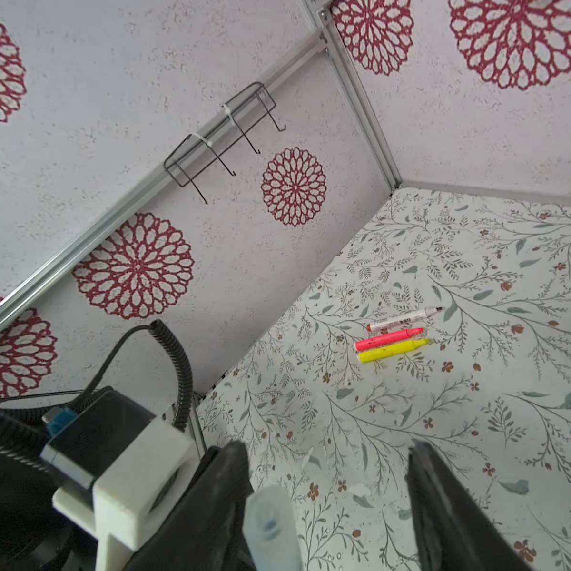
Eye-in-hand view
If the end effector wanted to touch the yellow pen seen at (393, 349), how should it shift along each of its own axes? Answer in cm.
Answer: Move the gripper 10.9 centimetres to the right, 24.0 centimetres down and 34.6 centimetres forward.
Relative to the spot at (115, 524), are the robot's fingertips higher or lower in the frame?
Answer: In the frame, the robot's fingertips appear higher than the spot at (115, 524).
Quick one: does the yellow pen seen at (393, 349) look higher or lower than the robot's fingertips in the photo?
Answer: In the photo, the yellow pen seen at (393, 349) appears higher than the robot's fingertips.
